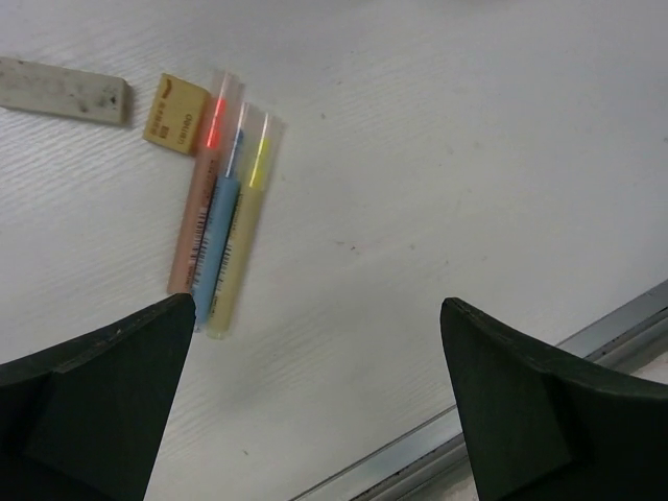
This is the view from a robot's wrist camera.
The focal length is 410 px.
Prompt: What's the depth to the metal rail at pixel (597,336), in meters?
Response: 0.276m.

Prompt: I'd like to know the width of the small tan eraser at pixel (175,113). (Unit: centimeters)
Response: 2.6cm.

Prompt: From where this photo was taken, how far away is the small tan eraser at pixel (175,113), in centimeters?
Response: 18.9cm.

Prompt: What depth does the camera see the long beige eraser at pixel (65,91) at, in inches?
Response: 7.1in.

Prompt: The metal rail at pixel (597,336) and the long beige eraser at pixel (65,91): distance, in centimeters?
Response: 34.1cm.

